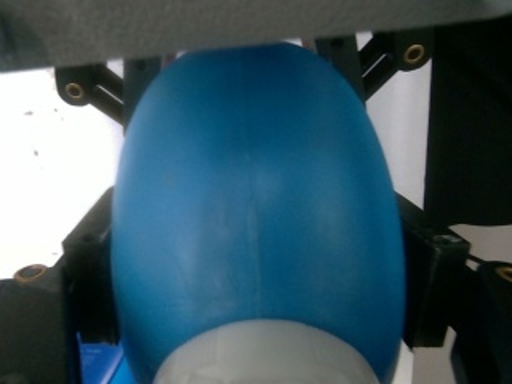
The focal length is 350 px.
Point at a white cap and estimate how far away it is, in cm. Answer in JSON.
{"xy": [255, 351], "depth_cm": 5.4}
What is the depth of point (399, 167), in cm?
24.8
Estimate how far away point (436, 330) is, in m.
0.075
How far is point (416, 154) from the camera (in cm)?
24.3
